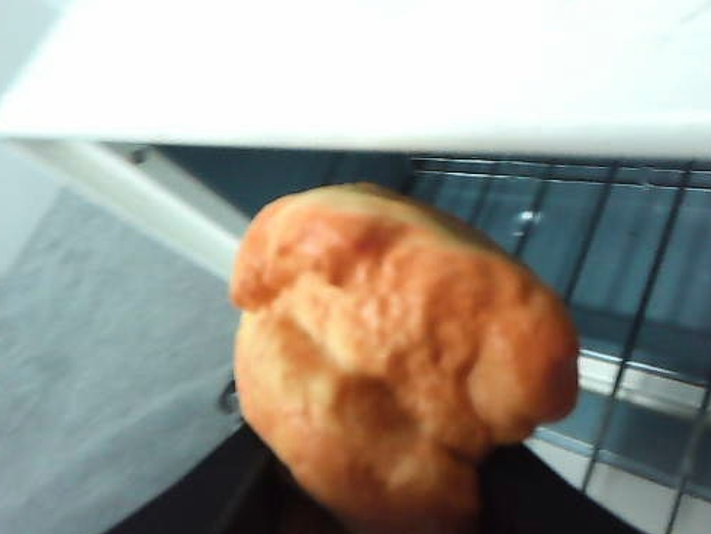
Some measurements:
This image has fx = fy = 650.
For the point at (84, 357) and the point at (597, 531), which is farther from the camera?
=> the point at (84, 357)
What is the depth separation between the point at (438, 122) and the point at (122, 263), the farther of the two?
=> 45.8 cm
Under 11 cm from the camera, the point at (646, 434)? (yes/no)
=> no
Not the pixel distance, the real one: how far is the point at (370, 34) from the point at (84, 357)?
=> 46.8 cm
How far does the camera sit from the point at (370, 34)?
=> 10.8 cm
